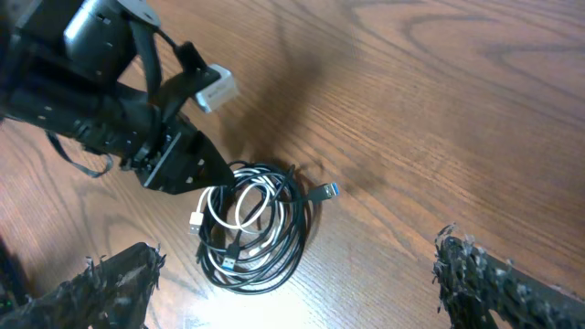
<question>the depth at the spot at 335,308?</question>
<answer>0.310 meters.</answer>
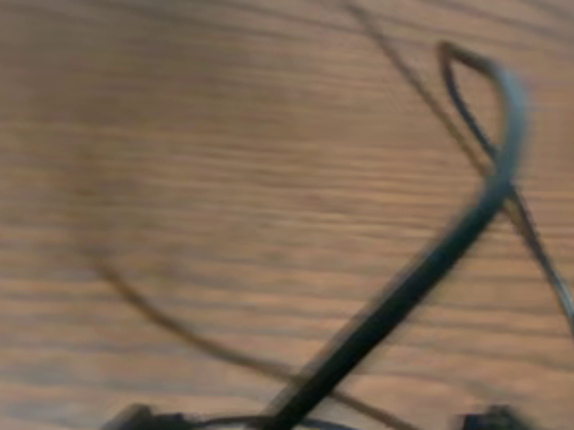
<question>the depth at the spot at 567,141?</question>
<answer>0.365 meters.</answer>
